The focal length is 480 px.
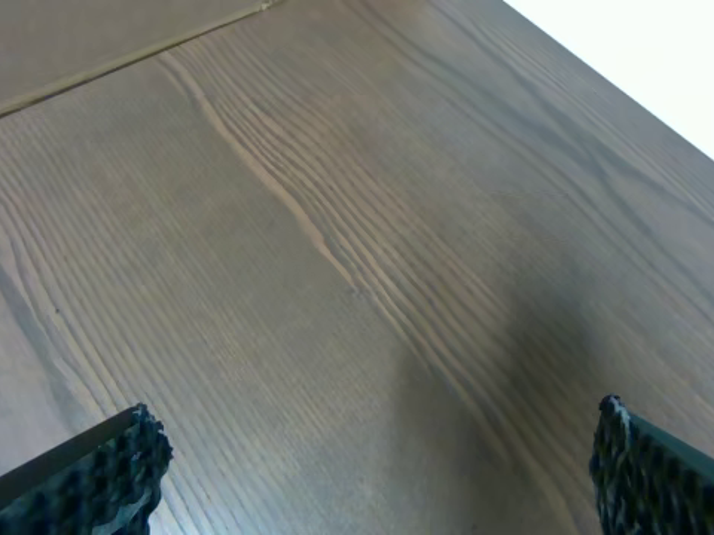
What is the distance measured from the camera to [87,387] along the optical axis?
304 mm

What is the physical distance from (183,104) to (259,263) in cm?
16.7

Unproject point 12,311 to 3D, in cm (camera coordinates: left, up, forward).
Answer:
(22.4, -2.9, 32.3)

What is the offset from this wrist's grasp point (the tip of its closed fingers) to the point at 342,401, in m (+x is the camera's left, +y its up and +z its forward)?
(0.013, -0.052, 0.216)

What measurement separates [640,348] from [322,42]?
38.6cm

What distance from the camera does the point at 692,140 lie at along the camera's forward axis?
44.4 centimetres

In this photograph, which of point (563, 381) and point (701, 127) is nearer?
point (563, 381)

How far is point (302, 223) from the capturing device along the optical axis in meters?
0.37

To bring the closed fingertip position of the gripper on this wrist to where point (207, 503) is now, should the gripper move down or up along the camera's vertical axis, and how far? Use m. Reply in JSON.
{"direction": "down", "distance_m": 0.101}

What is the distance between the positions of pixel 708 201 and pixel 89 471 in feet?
1.64

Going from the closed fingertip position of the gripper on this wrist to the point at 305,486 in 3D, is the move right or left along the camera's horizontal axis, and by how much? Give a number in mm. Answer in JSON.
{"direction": "left", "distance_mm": 34}

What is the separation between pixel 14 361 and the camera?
1.012ft

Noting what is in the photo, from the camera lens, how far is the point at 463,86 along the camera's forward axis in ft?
1.48

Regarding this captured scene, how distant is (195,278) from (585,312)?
0.28m

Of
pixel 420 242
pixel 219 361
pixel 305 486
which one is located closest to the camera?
pixel 305 486

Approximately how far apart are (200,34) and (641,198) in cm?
42.9

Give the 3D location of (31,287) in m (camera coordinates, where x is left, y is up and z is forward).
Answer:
(0.217, -0.013, 0.331)

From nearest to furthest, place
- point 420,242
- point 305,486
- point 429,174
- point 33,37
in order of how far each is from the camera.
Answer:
point 305,486 → point 420,242 → point 429,174 → point 33,37

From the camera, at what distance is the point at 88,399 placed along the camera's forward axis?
30.1 centimetres

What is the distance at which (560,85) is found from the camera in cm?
46.6

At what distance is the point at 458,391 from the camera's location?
31.9cm

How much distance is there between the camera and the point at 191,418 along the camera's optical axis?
0.30 metres

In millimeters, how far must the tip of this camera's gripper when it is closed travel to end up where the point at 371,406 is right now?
223

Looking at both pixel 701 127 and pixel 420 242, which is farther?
pixel 701 127

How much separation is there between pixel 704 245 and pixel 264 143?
1.245 ft

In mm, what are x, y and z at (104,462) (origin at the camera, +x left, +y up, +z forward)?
(43, -34, 84)

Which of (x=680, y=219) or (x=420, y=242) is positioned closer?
(x=420, y=242)
